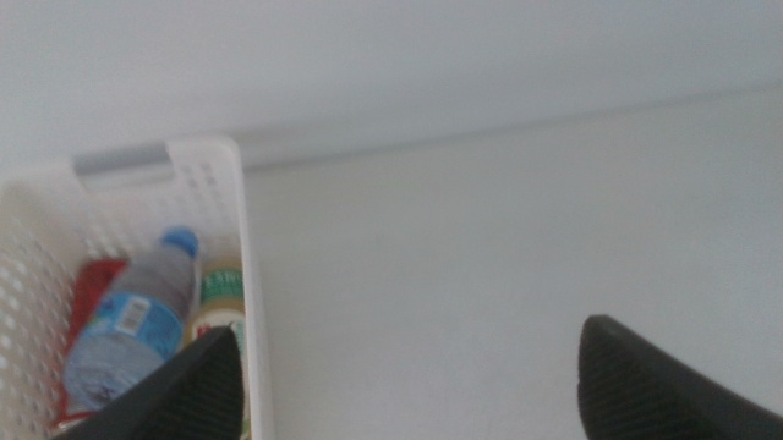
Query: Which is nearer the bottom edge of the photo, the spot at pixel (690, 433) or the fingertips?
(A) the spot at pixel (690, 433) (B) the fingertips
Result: A
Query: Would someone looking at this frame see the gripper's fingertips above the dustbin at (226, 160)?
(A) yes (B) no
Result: B
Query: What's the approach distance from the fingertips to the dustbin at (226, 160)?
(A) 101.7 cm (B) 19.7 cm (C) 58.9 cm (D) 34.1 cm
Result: D
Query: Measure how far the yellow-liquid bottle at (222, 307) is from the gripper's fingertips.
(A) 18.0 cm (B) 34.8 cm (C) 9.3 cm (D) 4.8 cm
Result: B
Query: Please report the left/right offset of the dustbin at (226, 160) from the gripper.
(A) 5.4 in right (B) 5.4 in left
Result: B
